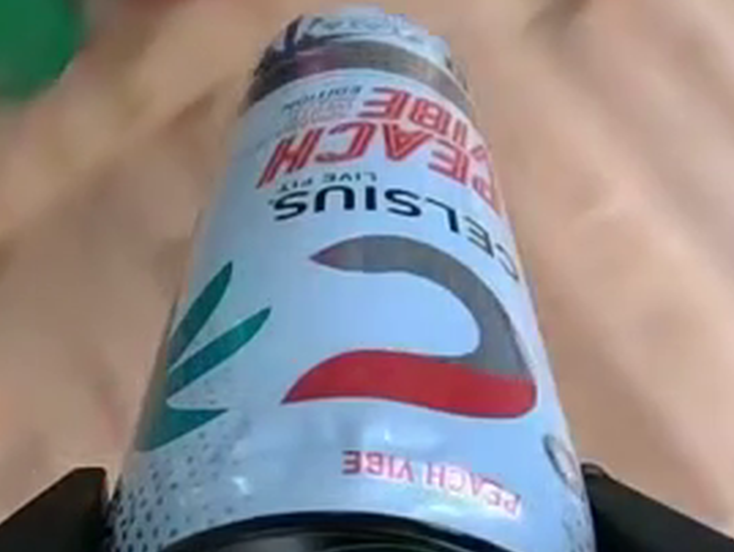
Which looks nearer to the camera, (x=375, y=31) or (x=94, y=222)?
(x=375, y=31)

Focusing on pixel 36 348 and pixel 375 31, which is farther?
pixel 36 348

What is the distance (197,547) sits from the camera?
0.077 meters

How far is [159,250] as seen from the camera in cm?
44.7

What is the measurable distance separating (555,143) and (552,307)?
8.0 cm

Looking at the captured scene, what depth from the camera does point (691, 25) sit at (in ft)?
1.475

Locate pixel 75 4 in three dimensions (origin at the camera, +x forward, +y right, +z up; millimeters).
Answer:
(276, -92, 85)

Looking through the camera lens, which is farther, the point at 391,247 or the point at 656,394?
the point at 656,394

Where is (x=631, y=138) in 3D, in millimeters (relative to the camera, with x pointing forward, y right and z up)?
(439, 123, 64)

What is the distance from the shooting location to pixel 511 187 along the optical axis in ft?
1.440

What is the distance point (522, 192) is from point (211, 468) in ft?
1.212

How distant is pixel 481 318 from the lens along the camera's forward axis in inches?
4.11

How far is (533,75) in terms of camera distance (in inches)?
17.75

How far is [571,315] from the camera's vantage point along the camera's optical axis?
1.386 ft

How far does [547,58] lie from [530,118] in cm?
3.1

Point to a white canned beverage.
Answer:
(342, 381)

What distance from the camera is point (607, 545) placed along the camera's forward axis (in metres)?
0.092

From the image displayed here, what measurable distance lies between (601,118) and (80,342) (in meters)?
0.278
